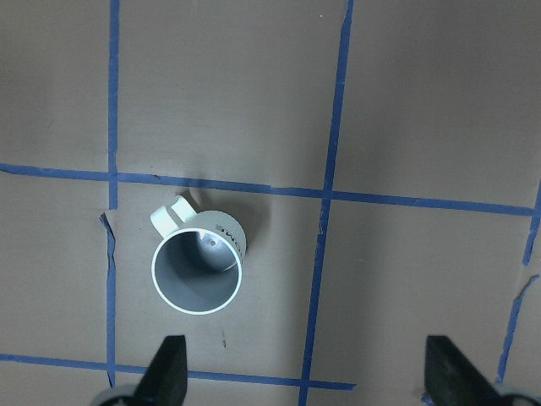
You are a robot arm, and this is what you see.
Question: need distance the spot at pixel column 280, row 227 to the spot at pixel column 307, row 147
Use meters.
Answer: 0.095 m

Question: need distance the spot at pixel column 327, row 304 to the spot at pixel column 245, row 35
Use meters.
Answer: 0.315 m

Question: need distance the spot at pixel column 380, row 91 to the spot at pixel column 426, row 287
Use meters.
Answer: 0.231 m

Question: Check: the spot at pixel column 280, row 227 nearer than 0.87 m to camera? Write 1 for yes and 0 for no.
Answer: 1

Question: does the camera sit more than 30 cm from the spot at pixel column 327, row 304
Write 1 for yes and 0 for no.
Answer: 1

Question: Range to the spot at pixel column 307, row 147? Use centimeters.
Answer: 43.2 cm

